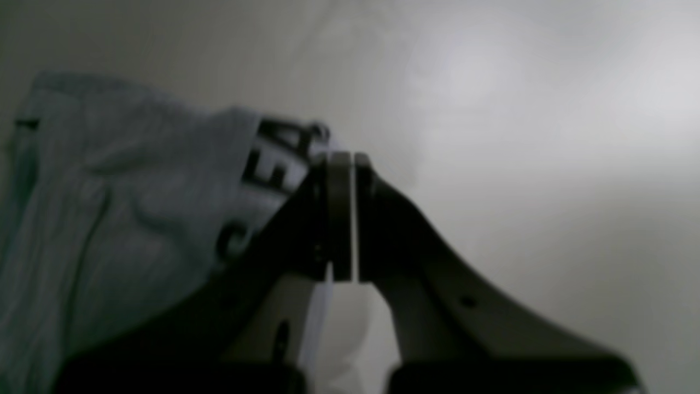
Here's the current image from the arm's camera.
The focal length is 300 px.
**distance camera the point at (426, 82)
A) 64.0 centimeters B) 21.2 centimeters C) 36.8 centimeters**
B

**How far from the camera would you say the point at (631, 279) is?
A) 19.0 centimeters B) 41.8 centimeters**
A

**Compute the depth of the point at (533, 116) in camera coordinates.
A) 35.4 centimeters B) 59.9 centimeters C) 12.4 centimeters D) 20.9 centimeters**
D

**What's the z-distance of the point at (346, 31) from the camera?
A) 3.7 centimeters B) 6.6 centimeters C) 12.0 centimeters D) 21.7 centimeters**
D

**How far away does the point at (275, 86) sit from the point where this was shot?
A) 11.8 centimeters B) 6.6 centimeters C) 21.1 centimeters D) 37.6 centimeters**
C

